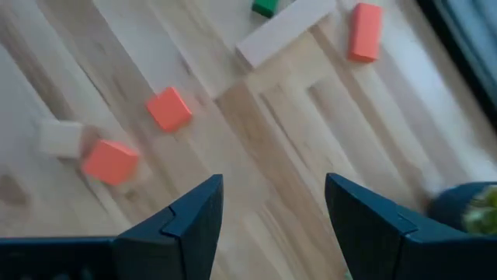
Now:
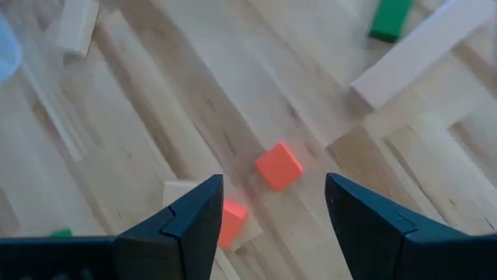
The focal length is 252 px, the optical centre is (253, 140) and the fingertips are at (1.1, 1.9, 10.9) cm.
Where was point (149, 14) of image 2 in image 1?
out of view
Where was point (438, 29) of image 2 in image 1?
[299, 11]
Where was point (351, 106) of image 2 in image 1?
[235, 64]
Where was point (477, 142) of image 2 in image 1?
[323, 101]
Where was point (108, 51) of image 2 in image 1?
out of view
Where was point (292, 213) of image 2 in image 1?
[182, 156]
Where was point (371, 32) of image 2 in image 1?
[254, 5]
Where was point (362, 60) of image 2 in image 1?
[245, 27]
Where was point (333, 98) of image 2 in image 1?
[221, 56]
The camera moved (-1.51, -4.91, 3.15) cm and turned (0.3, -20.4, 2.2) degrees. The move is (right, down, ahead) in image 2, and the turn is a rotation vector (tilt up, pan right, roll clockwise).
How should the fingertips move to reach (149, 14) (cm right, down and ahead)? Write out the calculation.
In image 1: out of view, so can't triangulate
Depth by eye ≈ 26.5 cm
Right of the camera ≈ -11.1 cm
Down from the camera ≈ -13.4 cm
Offset = (right, down, depth) - fingertips = (-11.1, -13.4, 26.5) - (1.1, 1.9, 10.9) = (-12.2, -15.3, 15.6) cm
If I closed now, would that point be between the fingertips? no
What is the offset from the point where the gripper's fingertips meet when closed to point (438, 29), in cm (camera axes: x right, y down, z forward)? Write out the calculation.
In image 1: (299, 11)
Lens distortion: small
Corrected for the turn = (299, 11) rotated by (-0.3, 20.4, -2.2) degrees = (396, -9)
Parallax in x = 396 - 438 = -42 px
Pixels from centre = 396 - 253 = 143 px
Depth = (focal length · move right - pixels from centre · move ahead) / parallax = (252 · (-1.51) - 143 · 3.15) / (-42) = (-380.52 - 450.45) / (-42) = -830.97 / (-42) = 19.8 cm
Right of the camera ≈ 14.7 cm
Down from the camera ≈ -8.8 cm
Offset = (right, down, depth) - fingertips = (14.7, -8.8, 19.8) - (1.1, 1.9, 10.9) = (13.6, -10.7, 8.9) cm
If I closed now, would that point be between the fingertips? no
